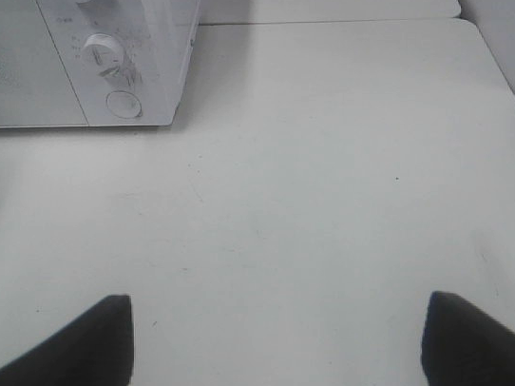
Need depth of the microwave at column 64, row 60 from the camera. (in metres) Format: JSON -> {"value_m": 0.463}
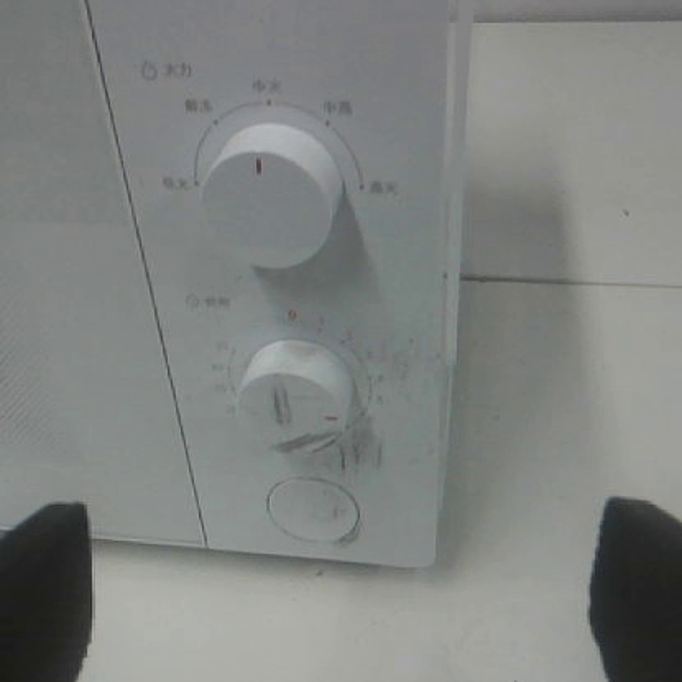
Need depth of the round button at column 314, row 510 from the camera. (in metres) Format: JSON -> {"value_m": 0.310}
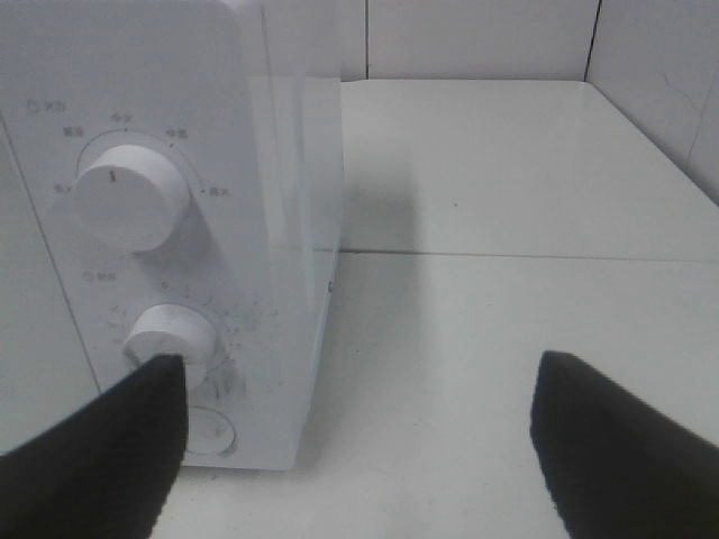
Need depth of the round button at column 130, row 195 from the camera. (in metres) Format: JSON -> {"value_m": 0.197}
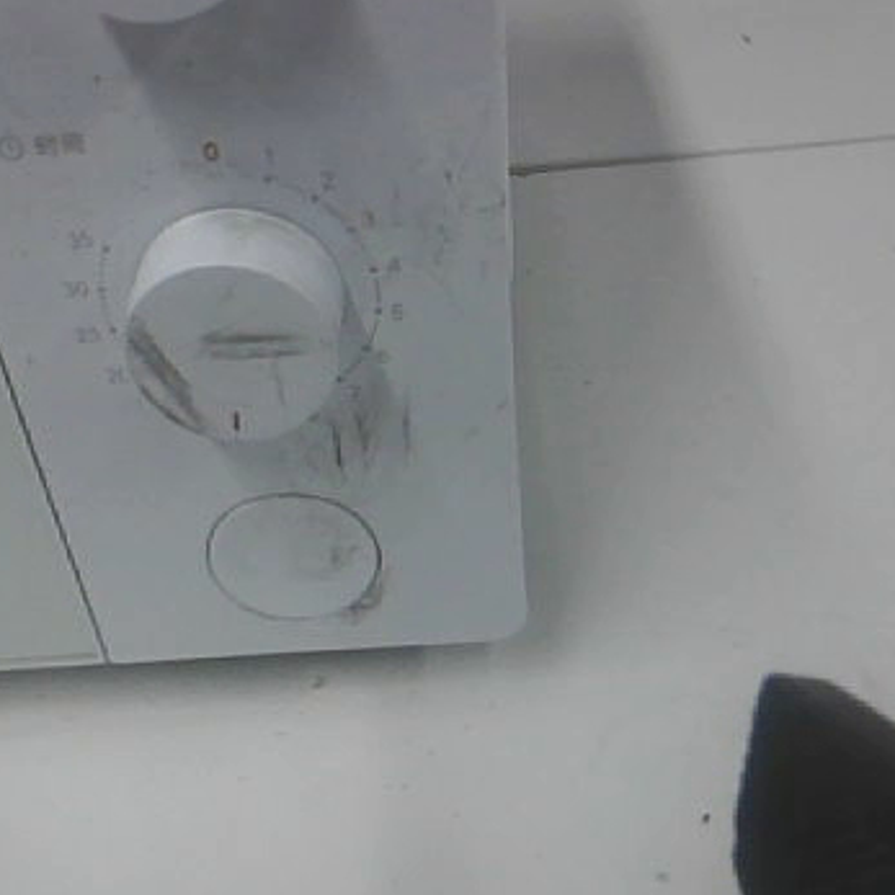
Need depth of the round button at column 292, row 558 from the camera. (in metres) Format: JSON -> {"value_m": 0.261}
